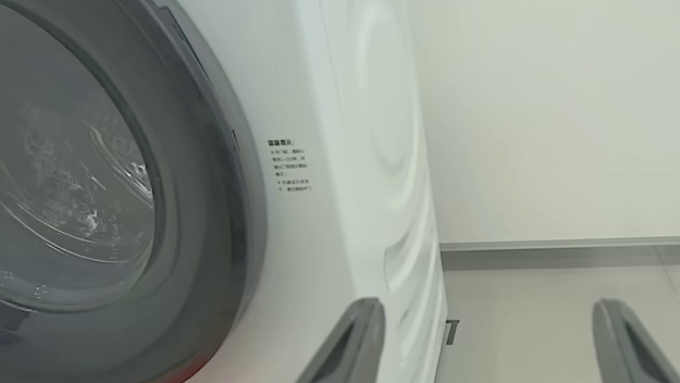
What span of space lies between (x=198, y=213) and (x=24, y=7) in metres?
0.187

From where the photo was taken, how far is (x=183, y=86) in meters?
0.430

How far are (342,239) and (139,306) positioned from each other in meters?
0.193

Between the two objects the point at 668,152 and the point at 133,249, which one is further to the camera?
the point at 668,152

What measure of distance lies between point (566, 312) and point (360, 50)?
2.136 feet

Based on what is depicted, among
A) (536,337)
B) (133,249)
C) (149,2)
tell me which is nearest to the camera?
(149,2)

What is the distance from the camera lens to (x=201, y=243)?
0.475 metres

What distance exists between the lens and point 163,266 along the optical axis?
20.00 inches

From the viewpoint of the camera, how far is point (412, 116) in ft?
2.640

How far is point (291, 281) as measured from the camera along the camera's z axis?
0.510 m

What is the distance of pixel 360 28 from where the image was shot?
56.3 cm

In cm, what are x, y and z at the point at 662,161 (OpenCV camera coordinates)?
(62.2, -6.8, 95.8)

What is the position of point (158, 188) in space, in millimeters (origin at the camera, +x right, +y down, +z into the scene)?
(-146, 0, 483)

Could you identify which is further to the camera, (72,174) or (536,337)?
(536,337)

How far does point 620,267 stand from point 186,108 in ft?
3.130

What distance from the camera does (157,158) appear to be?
47.0 cm

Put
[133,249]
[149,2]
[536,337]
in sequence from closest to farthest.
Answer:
1. [149,2]
2. [133,249]
3. [536,337]

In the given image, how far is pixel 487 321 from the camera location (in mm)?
963

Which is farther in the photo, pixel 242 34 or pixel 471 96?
pixel 471 96

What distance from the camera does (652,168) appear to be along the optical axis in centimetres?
96.8

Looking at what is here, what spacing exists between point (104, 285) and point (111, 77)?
0.216 m

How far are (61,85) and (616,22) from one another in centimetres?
84.2

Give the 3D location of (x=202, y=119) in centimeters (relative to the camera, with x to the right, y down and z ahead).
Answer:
(-9.9, -5.2, 43.7)
